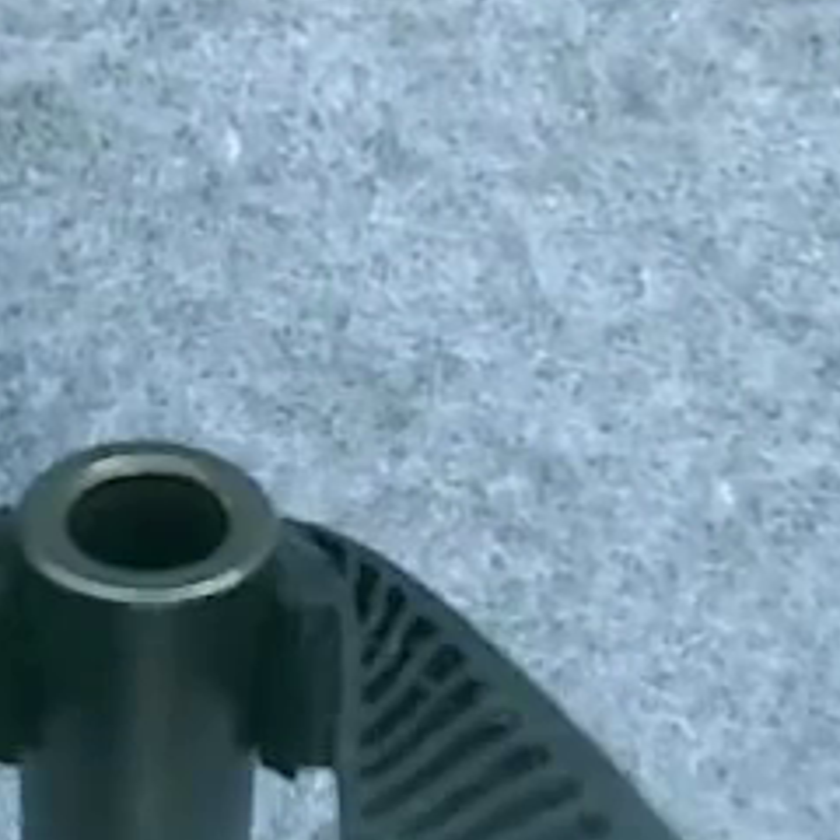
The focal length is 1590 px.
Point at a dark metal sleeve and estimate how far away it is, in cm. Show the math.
Pixel: (145, 544)
Edges: (33, 694), (250, 694)
Apparent size = 250 - 33 = 217 px
Physical size ≈ 1.5 cm
Depth = focal length * physical size / apparent size = 1590 * 1.5 / 217 = 11.0 cm
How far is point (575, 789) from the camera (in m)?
0.095
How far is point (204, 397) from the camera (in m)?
0.162
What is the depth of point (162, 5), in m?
0.169
